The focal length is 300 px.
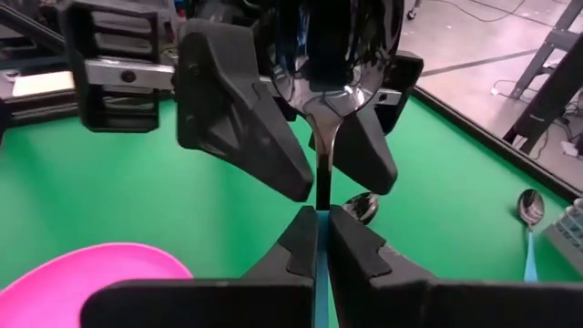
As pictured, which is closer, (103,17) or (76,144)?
(103,17)

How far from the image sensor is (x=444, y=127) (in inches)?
22.23

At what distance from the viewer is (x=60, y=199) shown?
374 millimetres

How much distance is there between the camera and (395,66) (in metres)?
0.184

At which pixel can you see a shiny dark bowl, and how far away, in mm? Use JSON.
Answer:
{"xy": [332, 55], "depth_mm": 100}

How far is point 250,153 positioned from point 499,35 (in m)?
4.683

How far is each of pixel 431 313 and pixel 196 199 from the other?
0.382m

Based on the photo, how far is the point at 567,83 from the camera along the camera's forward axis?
141.7cm

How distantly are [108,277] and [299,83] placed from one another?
0.304 metres

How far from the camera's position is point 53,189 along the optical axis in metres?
0.383

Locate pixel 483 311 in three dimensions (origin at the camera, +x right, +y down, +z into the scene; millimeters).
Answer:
(23, 18, 36)

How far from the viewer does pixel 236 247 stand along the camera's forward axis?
0.345 metres

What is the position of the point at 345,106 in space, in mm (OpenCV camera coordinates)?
(19, -21, 104)

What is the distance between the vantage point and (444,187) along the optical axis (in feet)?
1.458

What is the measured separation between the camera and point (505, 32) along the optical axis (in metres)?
3.786

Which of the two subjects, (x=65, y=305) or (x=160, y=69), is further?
(x=65, y=305)

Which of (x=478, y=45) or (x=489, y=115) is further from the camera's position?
(x=478, y=45)

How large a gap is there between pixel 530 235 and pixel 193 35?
46.2 centimetres
